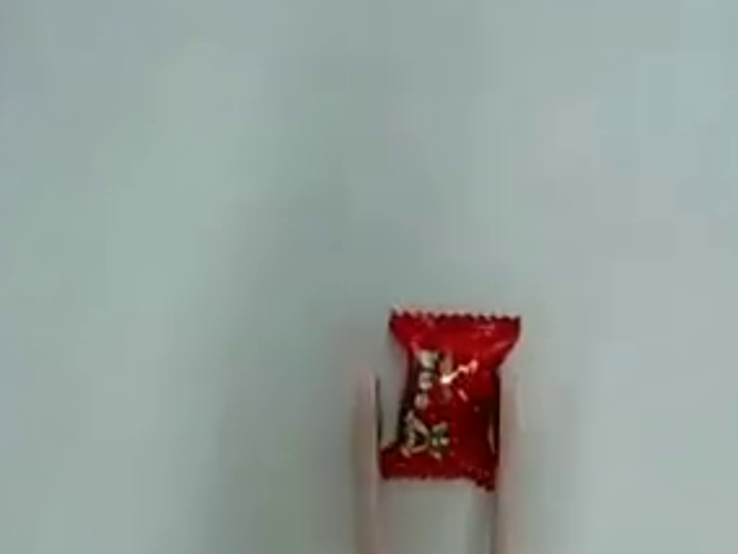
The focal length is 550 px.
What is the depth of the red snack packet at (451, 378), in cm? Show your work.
Real span ~ 4.0 cm
Opposite edges: (445, 477), (455, 314)
Span in the image = sqrt((455 - 445)**2 + (477 - 314)**2) = 163 px
Depth = focal length * real span / span in the image = 550 * 4.0 / 163 = 13.5 cm
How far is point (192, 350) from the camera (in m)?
0.14
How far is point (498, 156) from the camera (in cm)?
14.1
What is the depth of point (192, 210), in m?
0.14
